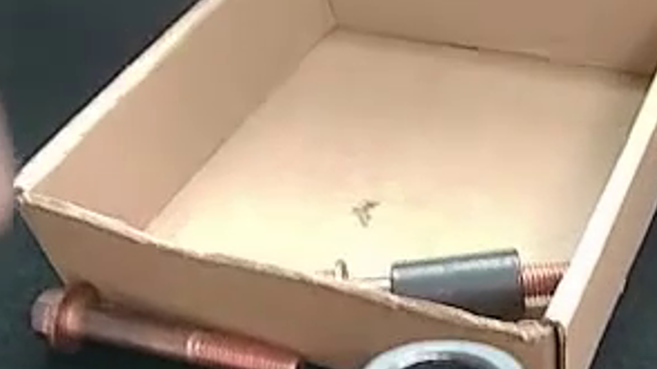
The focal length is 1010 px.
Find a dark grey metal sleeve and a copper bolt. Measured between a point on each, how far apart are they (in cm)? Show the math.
Dark grey metal sleeve: pixel (481, 282), depth ≈ 29.8 cm
Copper bolt: pixel (68, 316), depth ≈ 29.9 cm
Difference across the image ≈ 12.2 cm
Depth difference = 29.9 - 29.8 = 0.1 cm
Total distance = sqrt(difference across the image^2 + depth difference^2) = sqrt(12.2^2 + 0.1^2) = 12.2 cm
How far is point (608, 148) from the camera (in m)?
0.356
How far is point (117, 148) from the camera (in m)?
0.316
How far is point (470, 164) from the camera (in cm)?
35.7
